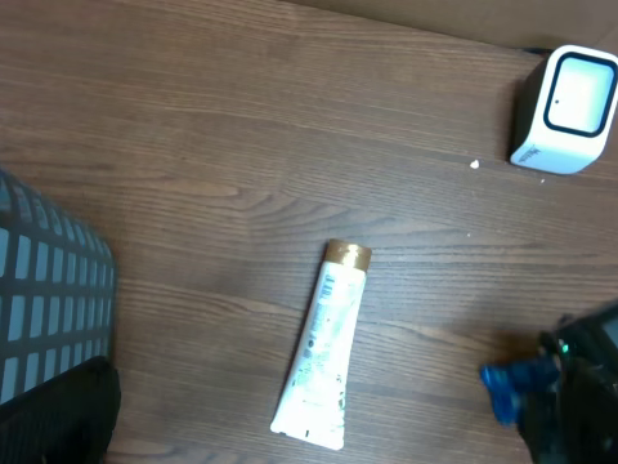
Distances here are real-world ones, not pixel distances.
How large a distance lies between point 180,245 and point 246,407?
19.3 cm

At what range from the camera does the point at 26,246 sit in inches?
10.32

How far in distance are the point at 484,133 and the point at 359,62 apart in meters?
0.181

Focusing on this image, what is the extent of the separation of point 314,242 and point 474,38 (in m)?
0.343

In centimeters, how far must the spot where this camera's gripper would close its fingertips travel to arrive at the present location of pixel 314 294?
35.4

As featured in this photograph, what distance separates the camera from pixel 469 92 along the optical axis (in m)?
0.524

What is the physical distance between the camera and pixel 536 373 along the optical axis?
390 mm

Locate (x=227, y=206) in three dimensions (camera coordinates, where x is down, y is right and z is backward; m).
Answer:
(-0.029, -0.094, -0.490)

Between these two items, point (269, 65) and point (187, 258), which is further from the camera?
point (269, 65)

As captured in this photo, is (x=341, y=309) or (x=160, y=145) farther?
(x=160, y=145)

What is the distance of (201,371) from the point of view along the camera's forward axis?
18.03 inches

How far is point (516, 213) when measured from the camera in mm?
498

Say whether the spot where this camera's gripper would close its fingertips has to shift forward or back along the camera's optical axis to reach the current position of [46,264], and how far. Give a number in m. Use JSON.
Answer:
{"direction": "forward", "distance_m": 0.194}

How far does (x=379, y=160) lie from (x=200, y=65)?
24.9 centimetres

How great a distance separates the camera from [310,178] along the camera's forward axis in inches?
19.62

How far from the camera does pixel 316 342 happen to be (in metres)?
0.429

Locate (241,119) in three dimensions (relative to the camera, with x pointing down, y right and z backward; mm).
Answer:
(-136, -81, -509)

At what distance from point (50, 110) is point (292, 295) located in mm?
358

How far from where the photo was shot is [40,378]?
11.15 inches

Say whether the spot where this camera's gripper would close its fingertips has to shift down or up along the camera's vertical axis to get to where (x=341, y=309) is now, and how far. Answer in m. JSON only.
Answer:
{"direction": "down", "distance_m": 0.047}

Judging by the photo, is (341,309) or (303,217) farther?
(303,217)

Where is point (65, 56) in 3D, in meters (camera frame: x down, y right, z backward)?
(-0.212, -0.294, -0.517)

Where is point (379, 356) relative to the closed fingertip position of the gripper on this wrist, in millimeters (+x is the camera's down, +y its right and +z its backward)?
(105, 75, -370)

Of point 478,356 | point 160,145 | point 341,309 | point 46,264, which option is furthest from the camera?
point 160,145

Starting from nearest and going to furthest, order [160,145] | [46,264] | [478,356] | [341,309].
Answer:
[46,264] → [341,309] → [478,356] → [160,145]

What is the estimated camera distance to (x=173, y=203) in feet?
1.604

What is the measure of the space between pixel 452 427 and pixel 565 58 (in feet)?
1.393
